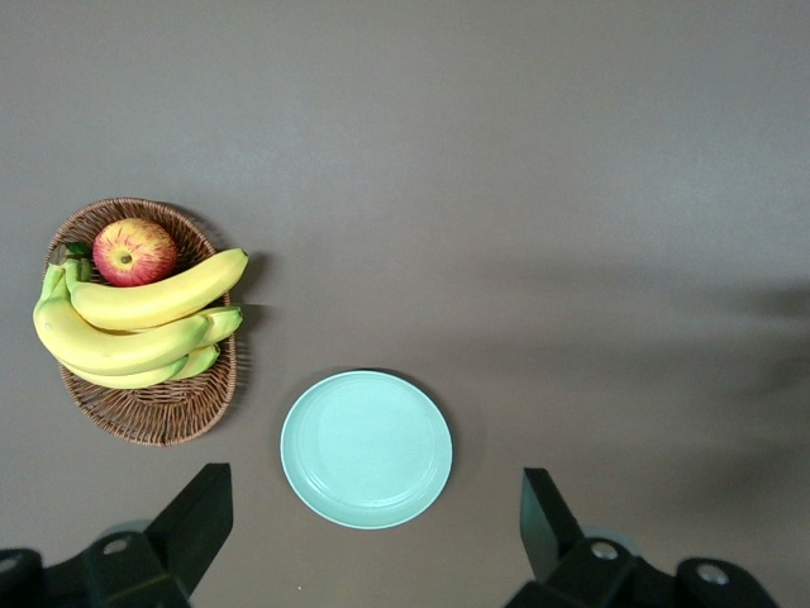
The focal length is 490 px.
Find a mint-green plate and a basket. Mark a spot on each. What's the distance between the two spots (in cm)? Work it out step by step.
Mint-green plate: pixel (367, 446), depth ≈ 58.5 cm
Basket: pixel (170, 412), depth ≈ 57.5 cm
Gap across the image ≈ 23.6 cm
Depth gap = 58.5 - 57.5 = 1.0 cm
Total distance = √(gap across the image² + depth gap²) = √(23.6² + 1.0²) = 23.6 cm
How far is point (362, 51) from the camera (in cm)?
50.1
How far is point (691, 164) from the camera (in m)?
0.512
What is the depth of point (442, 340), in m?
0.559
